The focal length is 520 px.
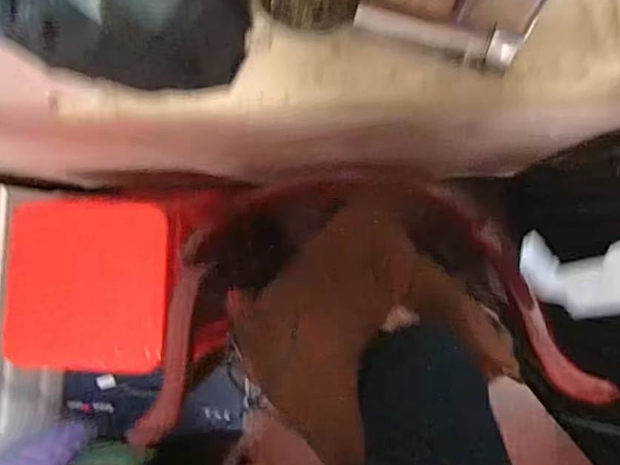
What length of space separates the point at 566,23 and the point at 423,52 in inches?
5.06

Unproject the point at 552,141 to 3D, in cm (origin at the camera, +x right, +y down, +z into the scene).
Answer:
(35.2, -13.3, 72.6)

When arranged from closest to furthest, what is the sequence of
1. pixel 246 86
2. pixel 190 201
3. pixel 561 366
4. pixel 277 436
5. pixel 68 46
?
pixel 68 46 < pixel 246 86 < pixel 561 366 < pixel 190 201 < pixel 277 436

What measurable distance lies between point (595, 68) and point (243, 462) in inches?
48.74

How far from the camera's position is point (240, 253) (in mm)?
1031

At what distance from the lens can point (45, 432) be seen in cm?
122.6

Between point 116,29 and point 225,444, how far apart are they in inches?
47.72

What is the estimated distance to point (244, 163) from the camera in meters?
0.993

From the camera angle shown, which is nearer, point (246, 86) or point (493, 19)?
point (493, 19)

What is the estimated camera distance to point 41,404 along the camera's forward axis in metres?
1.218

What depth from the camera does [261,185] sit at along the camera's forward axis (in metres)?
1.005

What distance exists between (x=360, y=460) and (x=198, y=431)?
1.653 ft

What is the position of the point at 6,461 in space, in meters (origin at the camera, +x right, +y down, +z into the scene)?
(-0.607, 0.452, 1.132)

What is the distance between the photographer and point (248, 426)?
1378 mm

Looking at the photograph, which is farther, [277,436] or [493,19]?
[277,436]

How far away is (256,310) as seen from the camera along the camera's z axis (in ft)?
3.369

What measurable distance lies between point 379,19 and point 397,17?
15 mm

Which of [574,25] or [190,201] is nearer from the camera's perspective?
[574,25]

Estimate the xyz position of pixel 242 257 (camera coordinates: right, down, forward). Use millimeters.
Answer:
(-128, 44, 1032)

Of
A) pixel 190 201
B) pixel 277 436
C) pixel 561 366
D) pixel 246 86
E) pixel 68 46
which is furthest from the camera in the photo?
pixel 277 436

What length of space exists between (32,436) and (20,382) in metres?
0.125

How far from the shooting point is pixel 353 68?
448 millimetres

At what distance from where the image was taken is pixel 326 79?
0.460 meters
